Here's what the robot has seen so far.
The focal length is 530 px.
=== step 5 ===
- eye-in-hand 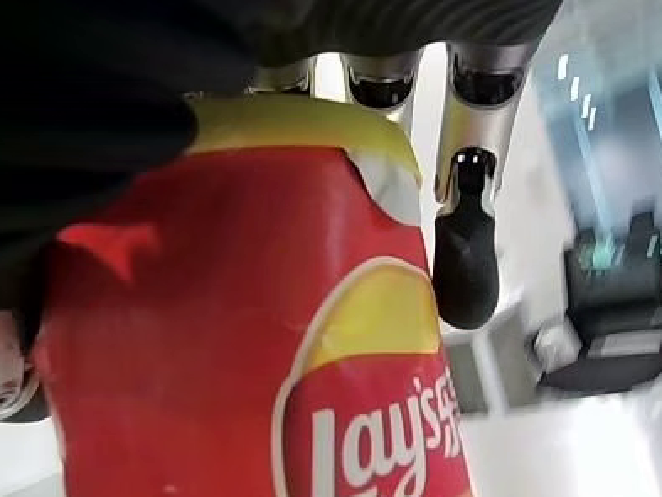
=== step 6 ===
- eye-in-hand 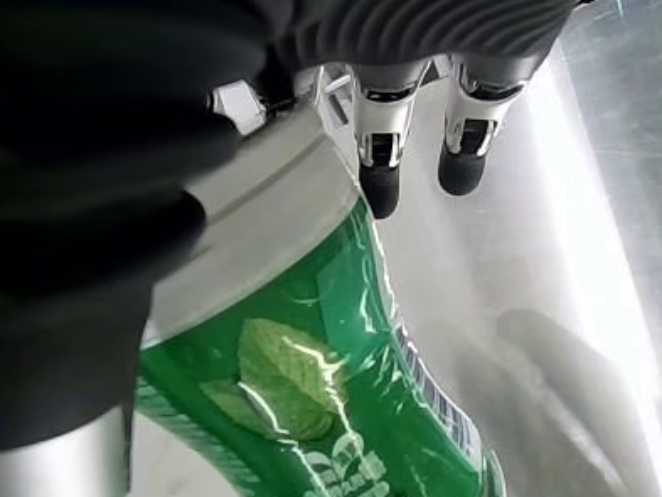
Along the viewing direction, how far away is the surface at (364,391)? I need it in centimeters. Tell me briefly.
9.7cm or so.

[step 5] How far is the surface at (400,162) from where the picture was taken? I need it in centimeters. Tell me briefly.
Roughly 9.3cm from the viewpoint.

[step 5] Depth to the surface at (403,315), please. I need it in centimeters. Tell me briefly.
It's roughly 8.3cm from the lens.

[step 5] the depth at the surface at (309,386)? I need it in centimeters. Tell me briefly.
About 7.3cm from the camera.

